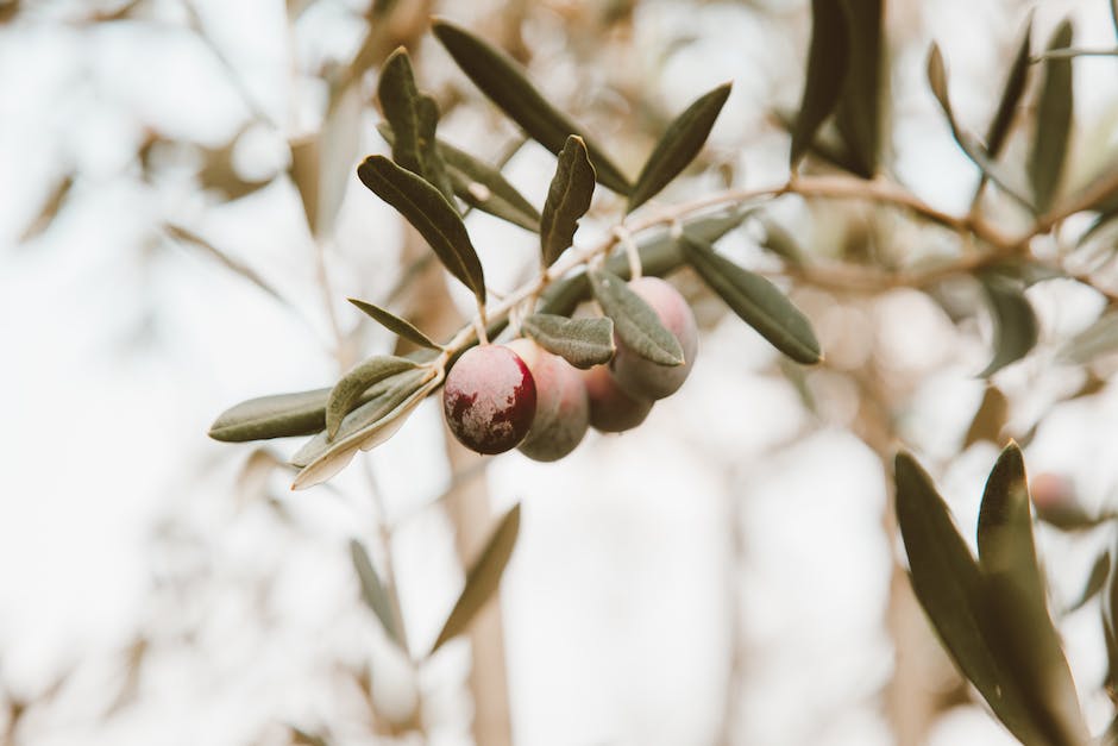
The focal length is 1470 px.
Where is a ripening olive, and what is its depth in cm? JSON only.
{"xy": [674, 323], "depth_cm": 28.9}
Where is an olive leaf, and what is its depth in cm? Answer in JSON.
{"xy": [649, 257], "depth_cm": 33.7}
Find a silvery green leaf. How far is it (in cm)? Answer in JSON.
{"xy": [520, 98], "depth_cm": 30.0}
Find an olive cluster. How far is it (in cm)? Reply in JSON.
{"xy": [561, 389], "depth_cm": 28.2}
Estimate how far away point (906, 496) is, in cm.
27.2
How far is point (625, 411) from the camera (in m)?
0.300
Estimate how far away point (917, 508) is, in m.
0.272
